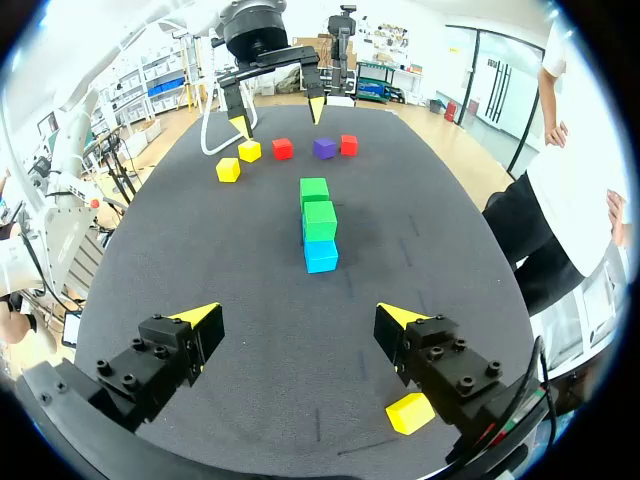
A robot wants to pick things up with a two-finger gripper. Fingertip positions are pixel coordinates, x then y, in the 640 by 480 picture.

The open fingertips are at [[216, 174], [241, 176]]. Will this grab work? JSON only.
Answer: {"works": true}

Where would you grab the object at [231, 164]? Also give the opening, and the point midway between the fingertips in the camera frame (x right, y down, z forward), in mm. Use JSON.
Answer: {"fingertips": [[216, 173], [243, 173]], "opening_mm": 54, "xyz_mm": [-134, -103, 337]}

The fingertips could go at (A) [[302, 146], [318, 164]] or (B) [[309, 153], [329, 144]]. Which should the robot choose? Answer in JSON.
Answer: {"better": "B", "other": "misses"}

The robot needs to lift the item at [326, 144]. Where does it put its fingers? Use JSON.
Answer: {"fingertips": [[312, 144], [336, 160]]}

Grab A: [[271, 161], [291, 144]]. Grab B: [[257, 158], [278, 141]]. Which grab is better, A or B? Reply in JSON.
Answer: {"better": "A", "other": "slips"}

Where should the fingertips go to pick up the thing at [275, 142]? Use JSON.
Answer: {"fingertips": [[268, 154], [296, 150]]}

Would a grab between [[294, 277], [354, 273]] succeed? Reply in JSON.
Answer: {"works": false, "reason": "misses"}

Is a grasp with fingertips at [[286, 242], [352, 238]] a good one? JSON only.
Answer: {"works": true}

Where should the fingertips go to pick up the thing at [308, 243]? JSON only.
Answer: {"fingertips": [[295, 241], [342, 236]]}

